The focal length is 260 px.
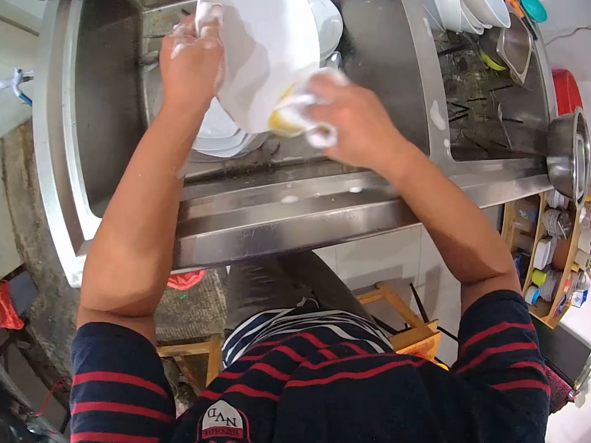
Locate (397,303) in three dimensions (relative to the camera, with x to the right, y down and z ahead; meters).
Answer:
(0.539, 0.433, 1.227)

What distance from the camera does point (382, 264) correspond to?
59.27 inches

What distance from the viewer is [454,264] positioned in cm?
29.3

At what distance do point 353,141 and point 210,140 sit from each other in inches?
12.16

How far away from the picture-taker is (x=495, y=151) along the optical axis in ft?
1.908

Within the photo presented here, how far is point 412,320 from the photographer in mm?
1125

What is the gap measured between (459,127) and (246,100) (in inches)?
23.12

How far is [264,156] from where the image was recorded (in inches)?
21.78

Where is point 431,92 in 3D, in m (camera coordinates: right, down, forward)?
(0.212, -0.199, 0.319)

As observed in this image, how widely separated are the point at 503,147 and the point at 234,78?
2.583 feet

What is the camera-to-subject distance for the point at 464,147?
1.911 ft

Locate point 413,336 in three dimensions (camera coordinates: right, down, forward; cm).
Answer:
(55.8, 53.6, 102.0)

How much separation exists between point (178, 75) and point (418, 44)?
34.8 centimetres

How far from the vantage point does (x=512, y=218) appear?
1.540 m

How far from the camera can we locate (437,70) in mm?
309

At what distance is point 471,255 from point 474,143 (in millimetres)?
503

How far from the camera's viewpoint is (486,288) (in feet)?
0.862
